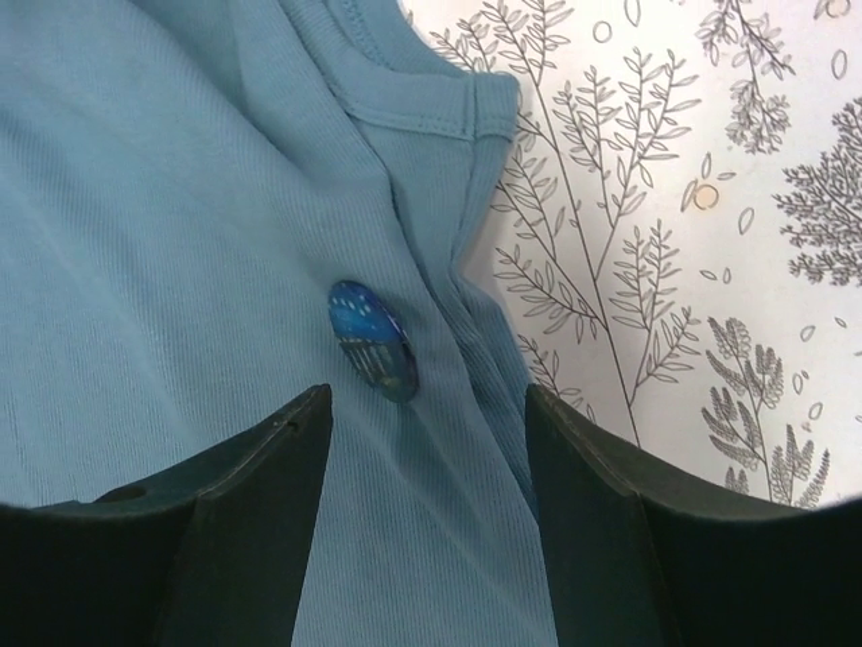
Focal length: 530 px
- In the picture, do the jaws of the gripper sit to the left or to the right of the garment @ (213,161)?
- Right
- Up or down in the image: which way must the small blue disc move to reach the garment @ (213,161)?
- Up
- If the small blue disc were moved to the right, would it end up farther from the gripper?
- No
